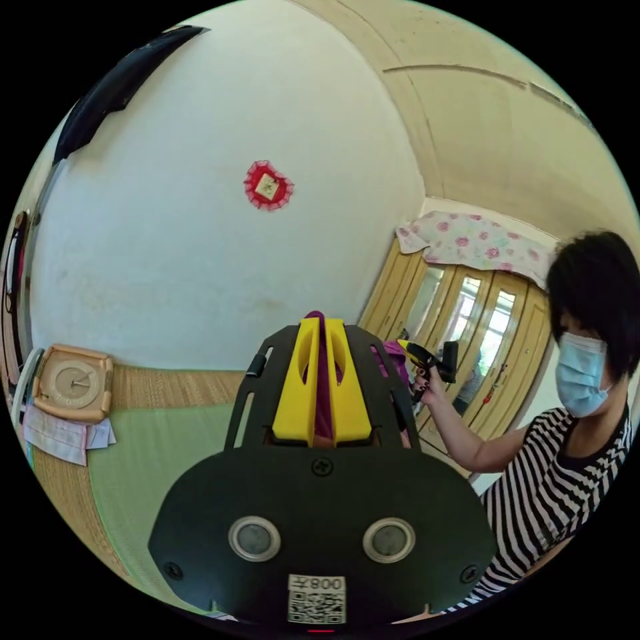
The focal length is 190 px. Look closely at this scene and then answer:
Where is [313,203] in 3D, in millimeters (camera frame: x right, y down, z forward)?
(-77, -959, 1296)

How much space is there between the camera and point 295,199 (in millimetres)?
1175

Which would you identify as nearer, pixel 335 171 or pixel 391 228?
pixel 335 171

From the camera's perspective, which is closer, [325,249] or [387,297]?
[325,249]

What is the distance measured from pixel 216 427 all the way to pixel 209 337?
0.622 meters

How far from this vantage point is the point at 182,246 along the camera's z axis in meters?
0.811

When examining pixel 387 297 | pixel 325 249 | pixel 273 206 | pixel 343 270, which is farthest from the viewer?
pixel 387 297

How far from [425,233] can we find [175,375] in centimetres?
294.3

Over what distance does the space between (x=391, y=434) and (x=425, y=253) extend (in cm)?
252.7

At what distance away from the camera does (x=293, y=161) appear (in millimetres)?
1012

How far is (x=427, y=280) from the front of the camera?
204.6 cm

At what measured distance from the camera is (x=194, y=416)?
2.437ft

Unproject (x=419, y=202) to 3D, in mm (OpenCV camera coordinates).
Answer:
(1582, -2049, 2484)

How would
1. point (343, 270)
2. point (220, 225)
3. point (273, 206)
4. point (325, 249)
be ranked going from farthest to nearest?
1. point (343, 270)
2. point (325, 249)
3. point (273, 206)
4. point (220, 225)

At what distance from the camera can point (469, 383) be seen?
5.302 ft

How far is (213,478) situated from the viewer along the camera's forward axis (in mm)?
41

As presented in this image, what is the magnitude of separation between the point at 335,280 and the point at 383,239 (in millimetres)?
950

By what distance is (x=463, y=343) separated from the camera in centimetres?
173.5

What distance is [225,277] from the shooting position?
42.36 inches

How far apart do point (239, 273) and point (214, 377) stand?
704 mm

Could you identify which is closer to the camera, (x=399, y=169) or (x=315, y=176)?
(x=315, y=176)

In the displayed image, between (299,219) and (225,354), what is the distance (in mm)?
1150

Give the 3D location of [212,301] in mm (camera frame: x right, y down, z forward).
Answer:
(-706, -157, 1073)
